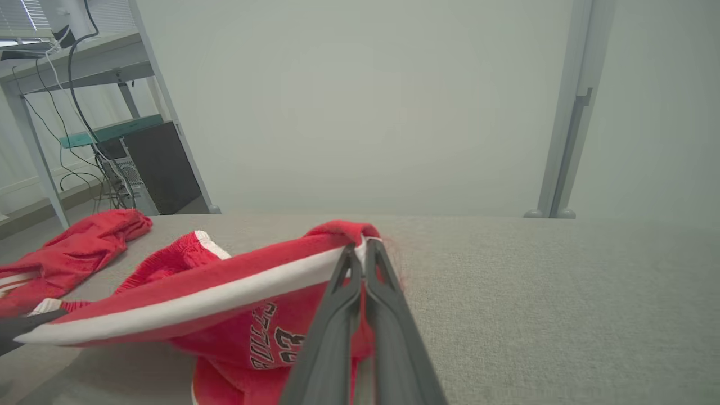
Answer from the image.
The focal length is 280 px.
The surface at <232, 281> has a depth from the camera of 12.5 cm.
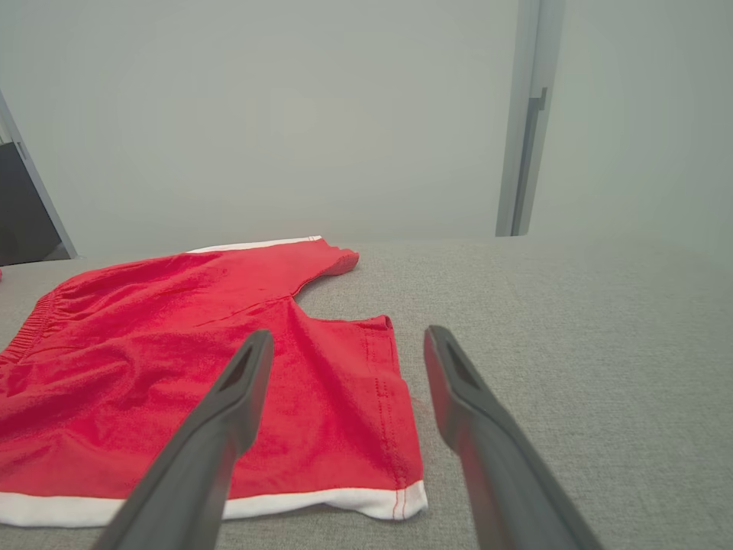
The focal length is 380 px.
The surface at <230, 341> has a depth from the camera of 25.9 cm.
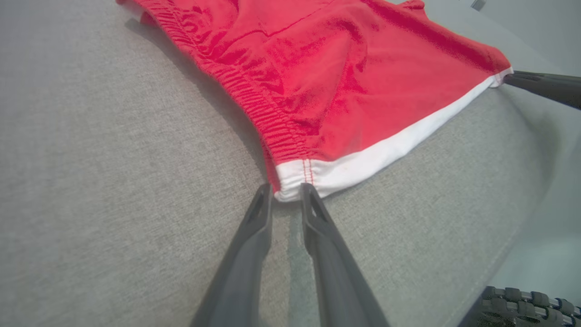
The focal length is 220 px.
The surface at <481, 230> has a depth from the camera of 14.9 cm.
